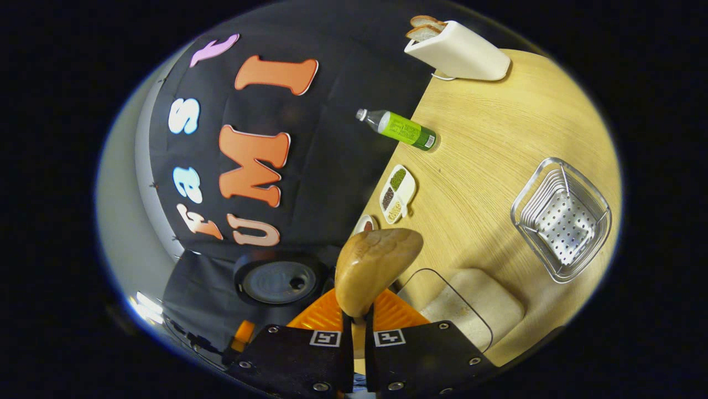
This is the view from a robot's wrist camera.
Question: Distance from camera: which is greater, the table near column 498, row 144 or the spot at column 342, row 313? Reply in plain English.
Answer: Farther: the table near column 498, row 144

Question: Give me the range from the camera to the wooden spoon near column 371, row 266. Reply in plain English.
Answer: About 8 centimetres.

Question: Is the spot at column 477, row 269 more remote from the camera than the spot at column 315, row 168?
Answer: no

Question: closer to camera: the spot at column 289, row 127 or the spot at column 248, row 282? Reply in plain English.
Answer: It's the spot at column 248, row 282.

Question: Tell me the distance between the table near column 498, row 144 and the wooden spoon near column 371, row 266. Reply in plain English.
Answer: It's about 30 centimetres.

